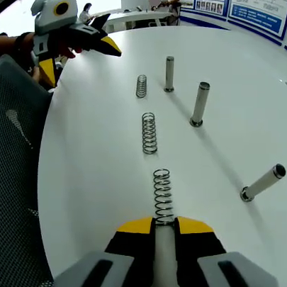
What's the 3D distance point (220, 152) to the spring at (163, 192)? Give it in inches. It comes to 3.2 inches.
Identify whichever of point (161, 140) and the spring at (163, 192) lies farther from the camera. That's point (161, 140).
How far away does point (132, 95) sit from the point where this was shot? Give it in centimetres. Estimated at 22.9 centimetres.
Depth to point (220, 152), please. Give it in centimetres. About 15.4 centimetres.
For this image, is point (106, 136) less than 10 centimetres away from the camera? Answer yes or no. no
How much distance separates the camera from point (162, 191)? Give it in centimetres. 13.7 centimetres, roughly.
